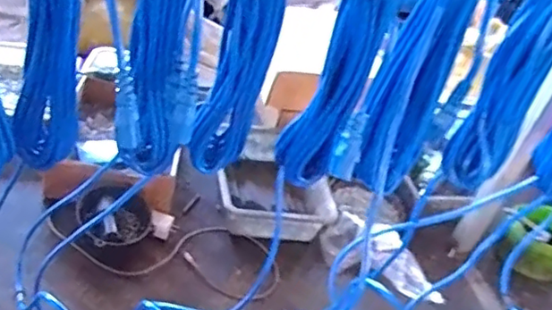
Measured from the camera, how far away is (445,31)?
613mm

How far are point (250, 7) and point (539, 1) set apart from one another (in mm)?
289

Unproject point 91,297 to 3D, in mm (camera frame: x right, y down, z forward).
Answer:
(-286, 223, 881)

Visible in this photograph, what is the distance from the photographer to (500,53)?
672mm

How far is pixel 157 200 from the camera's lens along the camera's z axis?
1007 mm

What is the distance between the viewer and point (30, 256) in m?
0.84

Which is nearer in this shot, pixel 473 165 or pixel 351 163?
pixel 351 163

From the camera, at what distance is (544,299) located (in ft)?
3.62

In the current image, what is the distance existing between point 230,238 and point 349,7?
57.7cm

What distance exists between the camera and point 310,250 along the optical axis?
1.07 metres

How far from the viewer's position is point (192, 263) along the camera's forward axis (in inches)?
37.38

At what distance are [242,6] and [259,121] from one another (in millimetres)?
690

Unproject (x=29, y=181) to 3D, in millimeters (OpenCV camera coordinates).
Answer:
(-421, 49, 943)

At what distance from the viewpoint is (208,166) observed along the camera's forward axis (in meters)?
0.66

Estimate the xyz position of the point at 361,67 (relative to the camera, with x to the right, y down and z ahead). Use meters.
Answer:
(0.081, -0.088, 0.608)

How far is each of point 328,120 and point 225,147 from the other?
0.12 m

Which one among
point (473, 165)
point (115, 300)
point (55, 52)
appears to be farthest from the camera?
point (115, 300)

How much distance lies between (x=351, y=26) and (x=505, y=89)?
0.21m

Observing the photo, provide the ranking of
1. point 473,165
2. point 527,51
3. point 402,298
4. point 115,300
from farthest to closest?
1. point 402,298
2. point 115,300
3. point 473,165
4. point 527,51

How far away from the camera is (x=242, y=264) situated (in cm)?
100.1

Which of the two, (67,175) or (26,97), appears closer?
(26,97)

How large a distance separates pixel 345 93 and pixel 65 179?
56.4cm

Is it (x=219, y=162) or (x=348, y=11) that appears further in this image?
(x=219, y=162)
